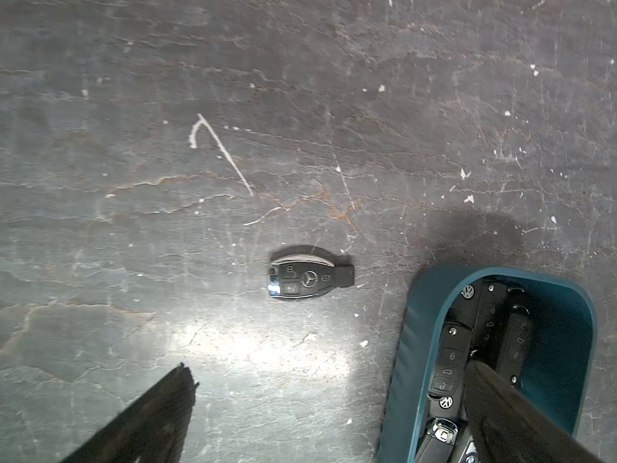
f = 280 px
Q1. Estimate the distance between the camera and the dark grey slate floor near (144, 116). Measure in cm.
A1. roughly 21.7 cm

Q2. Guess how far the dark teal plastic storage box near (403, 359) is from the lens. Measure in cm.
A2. roughly 24.5 cm

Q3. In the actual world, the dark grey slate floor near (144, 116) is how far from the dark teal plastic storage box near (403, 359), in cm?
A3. roughly 27.9 cm

